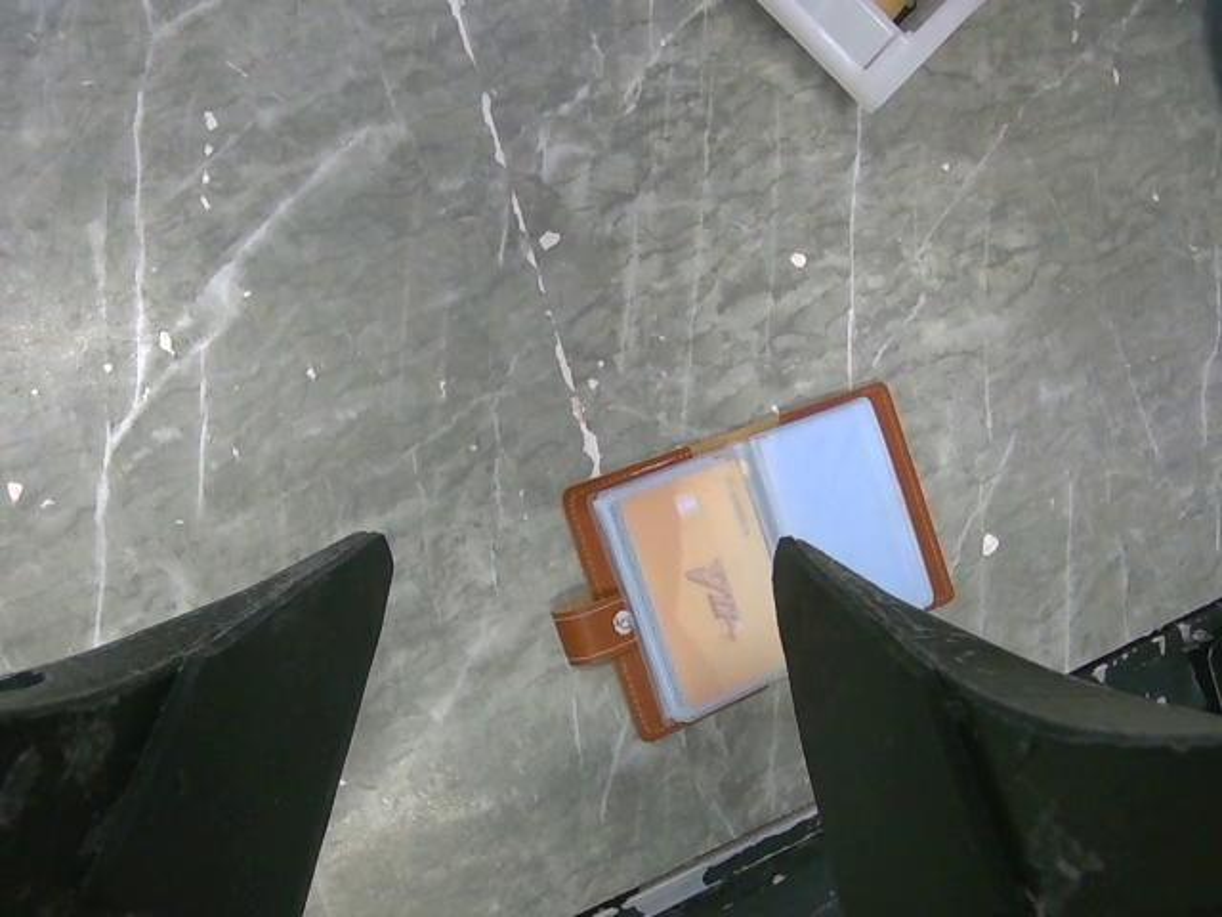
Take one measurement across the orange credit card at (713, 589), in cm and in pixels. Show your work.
Actual size: about 8.9 cm
Edges: (676, 476), (747, 690)
Size in the image = sqrt((747 - 676)^2 + (690 - 476)^2) = 225 px
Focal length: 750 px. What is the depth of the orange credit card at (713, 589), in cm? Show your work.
Distance from the camera = focal length * actual size / size in the image = 750 * 8.9 / 225 = 29.7 cm
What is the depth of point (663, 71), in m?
0.32
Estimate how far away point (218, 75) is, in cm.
27.0
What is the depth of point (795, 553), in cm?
13.9
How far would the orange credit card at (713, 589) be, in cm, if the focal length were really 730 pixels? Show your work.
Distance from the camera = focal length * actual size / size in the image = 730 * 8.9 / 225 = 28.9 cm
